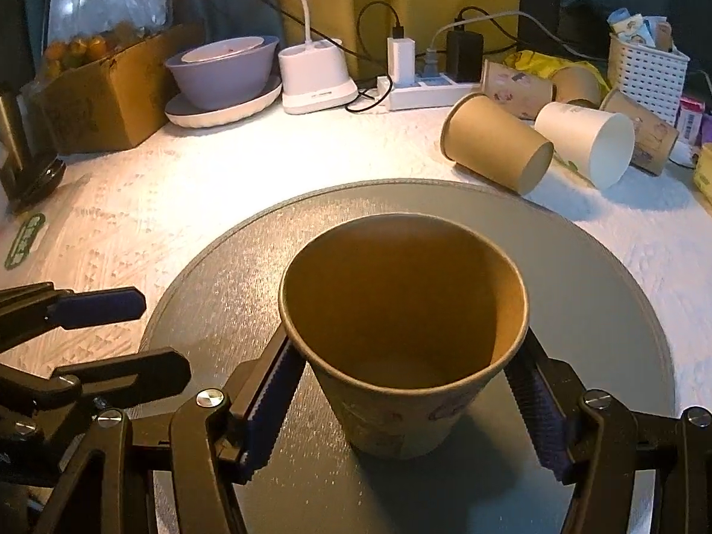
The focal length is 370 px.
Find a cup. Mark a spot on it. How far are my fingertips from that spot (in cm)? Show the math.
Where the fingertips would meet: at (406, 329), depth ≈ 12.9 cm
Cup: at (483, 138), depth ≈ 28.4 cm
Forward = object depth - fingertip depth = 28.4 - 12.9 = 15.5 cm
Right of the fingertips ≈ 6.2 cm
Down from the fingertips ≈ -10.6 cm
Straight-line distance = sqrt(forward^2 + right^2 + down^2) = sqrt(15.5^2 + 6.2^2 + (-10.6)^2) = 19.8 cm
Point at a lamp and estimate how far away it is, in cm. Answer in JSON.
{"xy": [316, 76], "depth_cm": 46.5}
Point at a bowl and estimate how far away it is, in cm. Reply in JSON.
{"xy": [228, 73], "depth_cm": 39.7}
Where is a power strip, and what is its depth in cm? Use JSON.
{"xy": [430, 90], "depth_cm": 44.3}
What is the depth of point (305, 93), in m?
0.471
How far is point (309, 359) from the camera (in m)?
0.087
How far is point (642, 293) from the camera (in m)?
0.202
